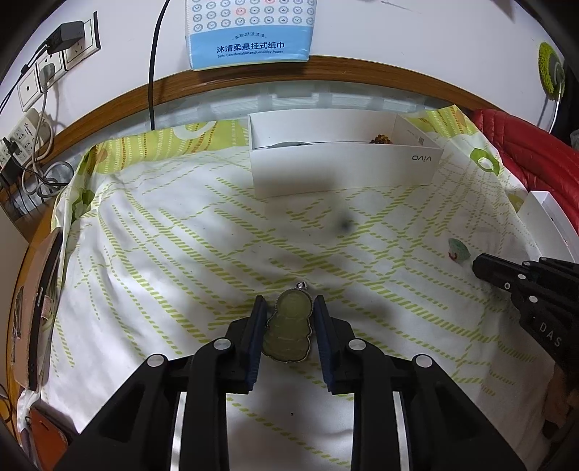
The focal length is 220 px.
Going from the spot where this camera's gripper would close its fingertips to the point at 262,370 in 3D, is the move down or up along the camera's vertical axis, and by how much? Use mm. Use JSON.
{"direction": "down", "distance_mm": 31}

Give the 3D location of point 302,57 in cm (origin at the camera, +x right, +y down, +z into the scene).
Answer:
(1.4, -22.6, 19.4)

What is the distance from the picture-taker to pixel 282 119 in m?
0.214

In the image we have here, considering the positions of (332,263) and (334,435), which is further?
(332,263)

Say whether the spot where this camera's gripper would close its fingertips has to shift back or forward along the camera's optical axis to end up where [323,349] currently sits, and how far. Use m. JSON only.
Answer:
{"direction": "back", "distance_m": 0.046}

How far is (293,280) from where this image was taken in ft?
0.449

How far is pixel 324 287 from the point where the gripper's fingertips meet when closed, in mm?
24

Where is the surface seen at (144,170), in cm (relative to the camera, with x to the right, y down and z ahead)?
(-17.6, -9.1, 21.6)

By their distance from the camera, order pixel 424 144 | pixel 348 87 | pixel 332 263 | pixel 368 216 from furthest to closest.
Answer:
pixel 348 87, pixel 424 144, pixel 368 216, pixel 332 263

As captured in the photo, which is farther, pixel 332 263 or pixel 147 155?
pixel 147 155

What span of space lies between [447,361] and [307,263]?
0.115 m

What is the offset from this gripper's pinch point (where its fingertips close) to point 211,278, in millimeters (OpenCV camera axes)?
(-51, -14, 7)

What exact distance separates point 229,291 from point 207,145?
8.05 inches

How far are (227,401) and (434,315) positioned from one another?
0.134 meters

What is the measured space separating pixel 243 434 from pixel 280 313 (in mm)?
73

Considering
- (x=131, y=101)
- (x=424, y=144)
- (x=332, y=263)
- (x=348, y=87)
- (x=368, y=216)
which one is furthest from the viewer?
(x=348, y=87)

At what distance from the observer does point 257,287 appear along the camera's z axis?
0.441 feet

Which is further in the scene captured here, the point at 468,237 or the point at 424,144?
the point at 424,144

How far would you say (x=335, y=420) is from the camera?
3.42 inches

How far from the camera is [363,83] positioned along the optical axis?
0.849 ft

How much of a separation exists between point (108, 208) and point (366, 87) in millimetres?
404

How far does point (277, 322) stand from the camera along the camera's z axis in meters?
0.114

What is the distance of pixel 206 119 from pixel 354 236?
0.299 meters

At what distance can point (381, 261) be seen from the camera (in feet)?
0.471

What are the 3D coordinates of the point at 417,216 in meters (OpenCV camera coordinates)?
(0.111, -0.026, 0.171)

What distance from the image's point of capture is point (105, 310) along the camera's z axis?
0.383 feet

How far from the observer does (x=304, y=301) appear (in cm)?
12.2
